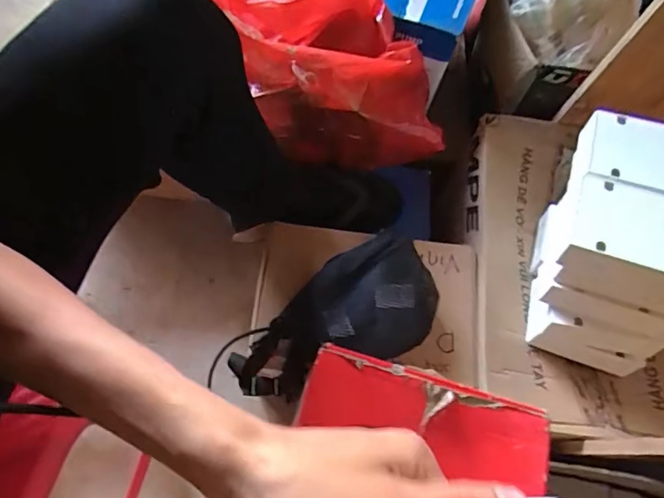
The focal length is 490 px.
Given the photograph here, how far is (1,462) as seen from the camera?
48.3 centimetres

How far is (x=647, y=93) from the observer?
764 millimetres

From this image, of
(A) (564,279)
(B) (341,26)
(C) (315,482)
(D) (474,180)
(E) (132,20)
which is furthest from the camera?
(D) (474,180)

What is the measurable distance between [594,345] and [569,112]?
0.372 metres

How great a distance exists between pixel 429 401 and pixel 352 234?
0.987 ft

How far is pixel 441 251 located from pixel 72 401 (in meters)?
0.555

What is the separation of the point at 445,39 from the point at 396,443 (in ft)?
2.231

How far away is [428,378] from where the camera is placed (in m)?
0.480

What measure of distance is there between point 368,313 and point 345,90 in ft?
0.975

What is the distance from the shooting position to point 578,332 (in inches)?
25.53

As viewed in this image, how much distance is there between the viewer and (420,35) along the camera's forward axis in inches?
30.14

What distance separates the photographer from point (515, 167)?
0.818 metres

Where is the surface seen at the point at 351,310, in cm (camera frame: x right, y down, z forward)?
(2.3, 7.8, 61.8)

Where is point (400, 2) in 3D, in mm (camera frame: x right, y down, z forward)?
(103, -379, 775)

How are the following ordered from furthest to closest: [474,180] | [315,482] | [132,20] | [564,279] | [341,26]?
[474,180], [341,26], [564,279], [132,20], [315,482]

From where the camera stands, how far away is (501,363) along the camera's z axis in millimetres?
671

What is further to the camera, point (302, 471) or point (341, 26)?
point (341, 26)

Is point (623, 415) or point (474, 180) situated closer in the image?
point (623, 415)

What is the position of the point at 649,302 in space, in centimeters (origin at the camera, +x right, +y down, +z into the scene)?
(35.2, 6.0, 58.0)

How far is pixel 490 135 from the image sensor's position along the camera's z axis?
2.690ft

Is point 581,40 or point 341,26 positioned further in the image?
point 581,40

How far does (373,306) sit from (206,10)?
386 millimetres

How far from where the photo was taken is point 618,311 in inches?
23.86
